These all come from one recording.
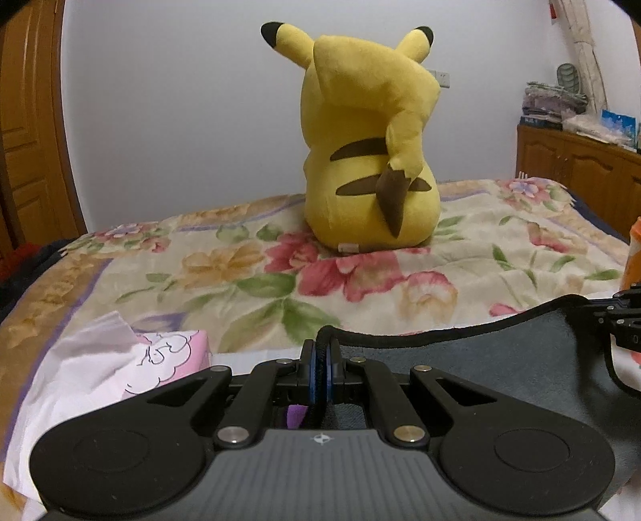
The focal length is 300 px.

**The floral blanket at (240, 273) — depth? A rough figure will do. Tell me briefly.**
435mm or so.

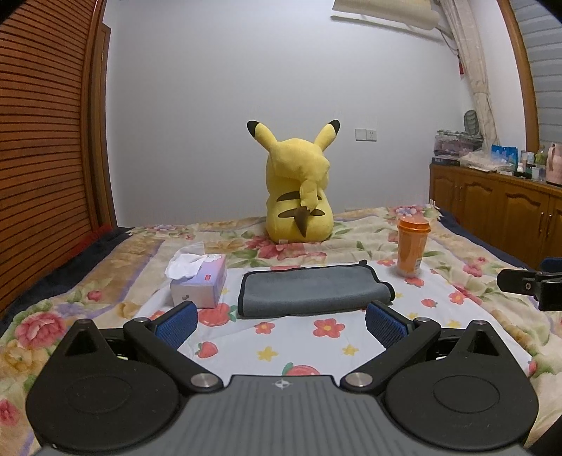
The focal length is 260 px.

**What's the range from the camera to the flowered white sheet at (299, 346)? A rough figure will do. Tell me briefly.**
Approximately 378mm.

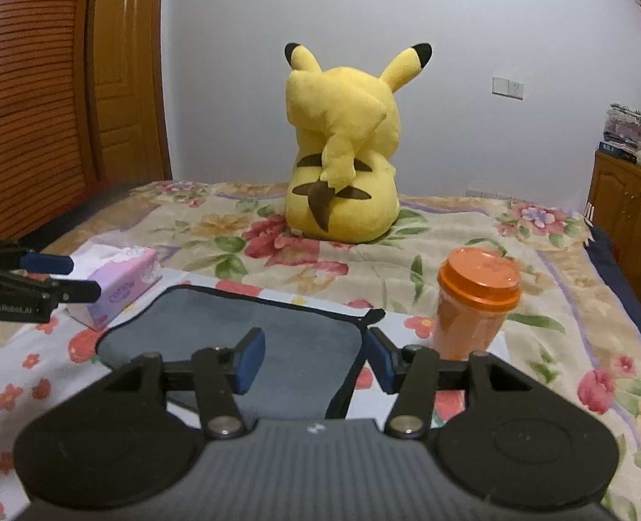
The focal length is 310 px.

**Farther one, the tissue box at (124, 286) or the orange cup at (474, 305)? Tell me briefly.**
That would be the tissue box.

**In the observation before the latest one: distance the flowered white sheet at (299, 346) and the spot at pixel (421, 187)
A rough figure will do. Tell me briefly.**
Looks like 1976mm.

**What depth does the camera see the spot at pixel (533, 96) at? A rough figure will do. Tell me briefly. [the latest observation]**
It's 1090mm away.

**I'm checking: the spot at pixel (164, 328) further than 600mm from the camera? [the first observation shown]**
no

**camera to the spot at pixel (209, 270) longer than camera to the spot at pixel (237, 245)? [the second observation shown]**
no

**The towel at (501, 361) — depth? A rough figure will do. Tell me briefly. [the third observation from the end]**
I'd estimate 204mm.

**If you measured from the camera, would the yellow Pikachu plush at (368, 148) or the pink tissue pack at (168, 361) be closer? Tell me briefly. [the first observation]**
Pretty sure it's the pink tissue pack.

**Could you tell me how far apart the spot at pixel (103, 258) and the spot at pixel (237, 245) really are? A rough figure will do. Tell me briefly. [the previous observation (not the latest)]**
It comes to 456mm.

